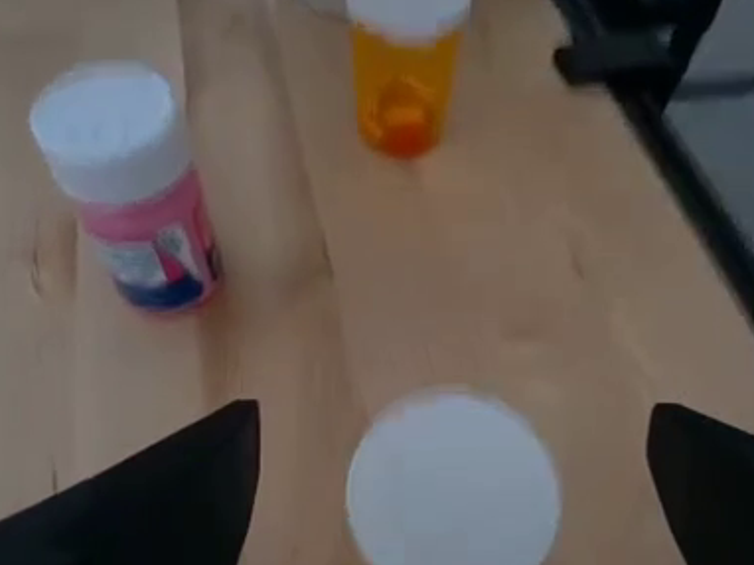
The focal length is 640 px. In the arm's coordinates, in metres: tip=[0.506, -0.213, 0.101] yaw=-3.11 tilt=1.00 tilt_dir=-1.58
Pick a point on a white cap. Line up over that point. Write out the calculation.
White cap: at (454, 504)
Going straight down, the gripper lands at: (451, 498)
Offset right in the picture ~ 0.001 m
Offset up in the picture ~ -0.001 m
Picture right, in the arm's axes = (cos(yaw), sin(yaw)) = (cos(-3.11), sin(-3.11)) = (-1.000, -0.032)
Picture up, in the arm's axes = (-sin(yaw), cos(yaw)) = (0.032, -1.000)
Move = offset right * picture right + offset up * picture up = 0.001 * (-1.000, -0.032) + (-0.001) * (0.032, -1.000) = (-0.001, 0.001) m
Goal = tip + move = (0.506, -0.213) + (-0.001, 0.001) = (0.505, -0.212) m
Distance to move = sqrt((-0.001)**2 + 0.001**2) = 0.001 m
Lined up already (within 0.02 m)? 0.001 < 0.02, so yes
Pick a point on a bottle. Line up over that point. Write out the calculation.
Bottle: at (109, 125)
Going straight down, the gripper lands at: (451, 498)
Offset right in the picture ~ -0.089 m
Offset up in the picture ~ 0.094 m
Picture right, in the arm's axes = (cos(yaw), sin(yaw)) = (cos(-3.11), sin(-3.11)) = (-1.000, -0.032)
Picture up, in the arm's axes = (-sin(yaw), cos(yaw)) = (0.032, -1.000)
Move = offset right * picture right + offset up * picture up = -0.089 * (-1.000, -0.032) + 0.094 * (0.032, -1.000) = (0.092, -0.091) m
Goal = tip + move = (0.506, -0.213) + (0.092, -0.091) = (0.598, -0.304) m
Distance to move = sqrt(0.092**2 + (-0.091)**2) = 0.129 m
Lined up already (within 0.02 m)? 0.129 >= 0.02, so no
